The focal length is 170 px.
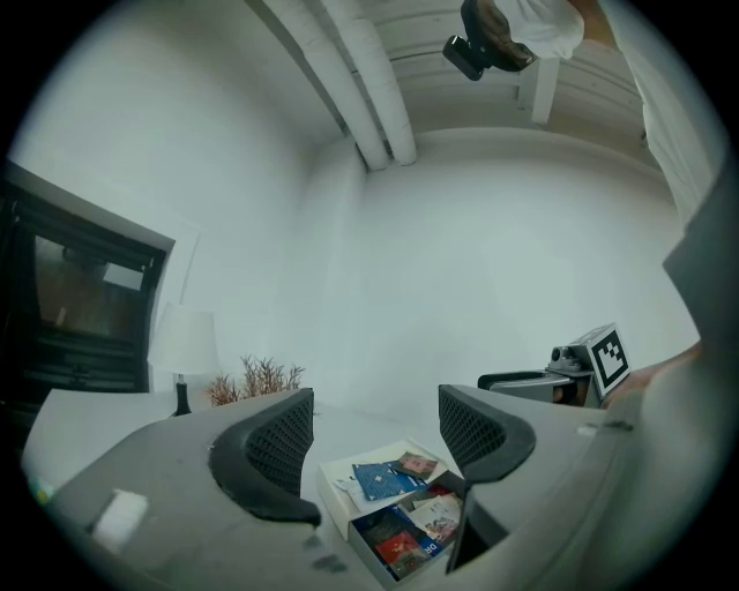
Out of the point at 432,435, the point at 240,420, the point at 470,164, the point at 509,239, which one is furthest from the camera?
the point at 470,164

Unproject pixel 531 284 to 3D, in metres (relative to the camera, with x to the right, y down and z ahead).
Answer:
(0.809, -0.061, 0.695)

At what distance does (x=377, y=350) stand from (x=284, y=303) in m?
0.584

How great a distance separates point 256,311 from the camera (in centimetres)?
86.0

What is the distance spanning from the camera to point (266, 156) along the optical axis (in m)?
0.797

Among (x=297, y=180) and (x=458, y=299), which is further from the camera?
(x=297, y=180)

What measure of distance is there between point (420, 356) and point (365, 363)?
0.304m

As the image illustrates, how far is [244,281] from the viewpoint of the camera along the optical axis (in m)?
0.791

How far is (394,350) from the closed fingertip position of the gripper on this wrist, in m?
0.815

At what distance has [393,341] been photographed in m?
0.896

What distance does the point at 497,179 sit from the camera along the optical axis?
83.9 centimetres

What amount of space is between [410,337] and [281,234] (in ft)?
3.186

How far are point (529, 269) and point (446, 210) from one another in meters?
0.566

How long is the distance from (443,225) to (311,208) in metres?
0.830

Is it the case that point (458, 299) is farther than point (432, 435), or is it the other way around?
point (458, 299)

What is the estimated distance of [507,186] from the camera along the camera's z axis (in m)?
0.808

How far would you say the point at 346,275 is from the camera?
0.997 meters

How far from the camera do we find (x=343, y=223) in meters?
0.959

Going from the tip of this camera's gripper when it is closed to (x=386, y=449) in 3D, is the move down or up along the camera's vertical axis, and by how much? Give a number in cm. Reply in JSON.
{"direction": "down", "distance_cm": 31.3}

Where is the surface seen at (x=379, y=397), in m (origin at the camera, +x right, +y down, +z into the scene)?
(0.043, 0.545, 0.859)

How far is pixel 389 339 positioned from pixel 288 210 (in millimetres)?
1024

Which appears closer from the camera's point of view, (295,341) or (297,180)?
(295,341)

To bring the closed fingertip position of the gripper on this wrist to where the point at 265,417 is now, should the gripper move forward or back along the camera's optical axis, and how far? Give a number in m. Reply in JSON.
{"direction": "back", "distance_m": 0.046}

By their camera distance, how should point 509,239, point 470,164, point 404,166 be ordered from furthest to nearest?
point 404,166, point 470,164, point 509,239

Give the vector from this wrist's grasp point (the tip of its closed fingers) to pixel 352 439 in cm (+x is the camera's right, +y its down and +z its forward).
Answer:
(-6.9, 41.6, 36.7)

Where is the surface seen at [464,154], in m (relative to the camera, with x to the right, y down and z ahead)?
(0.662, -1.013, 0.943)

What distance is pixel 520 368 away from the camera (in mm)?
646
